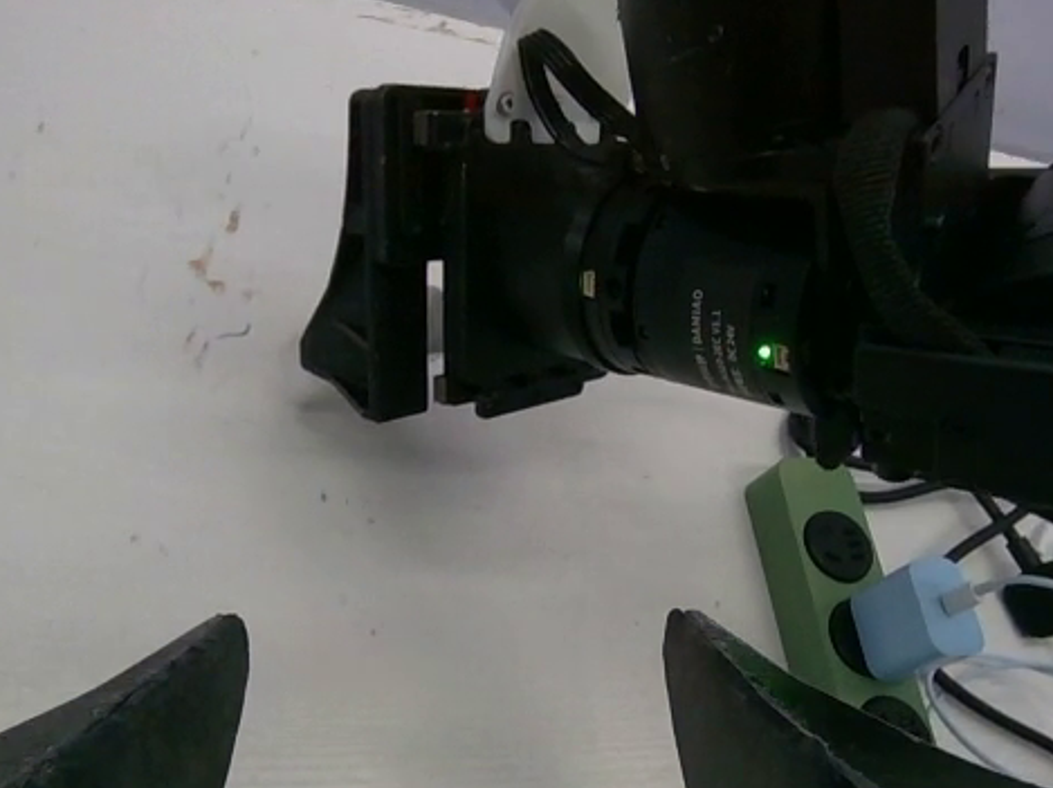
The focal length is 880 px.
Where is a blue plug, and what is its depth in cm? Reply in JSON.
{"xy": [917, 618], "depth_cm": 35.5}
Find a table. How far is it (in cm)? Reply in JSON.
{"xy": [452, 656], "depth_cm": 36.0}
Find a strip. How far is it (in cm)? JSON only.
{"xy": [822, 551], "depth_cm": 40.5}
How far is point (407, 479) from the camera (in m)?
0.392
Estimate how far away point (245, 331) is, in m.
0.402
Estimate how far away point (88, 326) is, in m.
0.380
